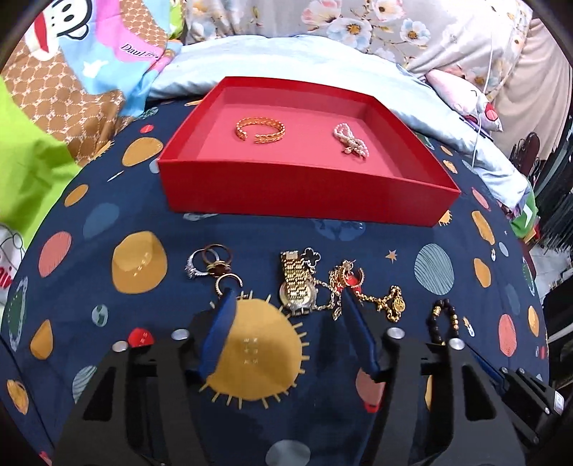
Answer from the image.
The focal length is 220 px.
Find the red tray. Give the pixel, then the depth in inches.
<301, 200>, 5.9 in
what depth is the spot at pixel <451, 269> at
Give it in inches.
6.3 in.
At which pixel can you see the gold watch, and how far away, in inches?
<297, 283>, 5.0 in
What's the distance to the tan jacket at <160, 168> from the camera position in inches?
Not in this picture.
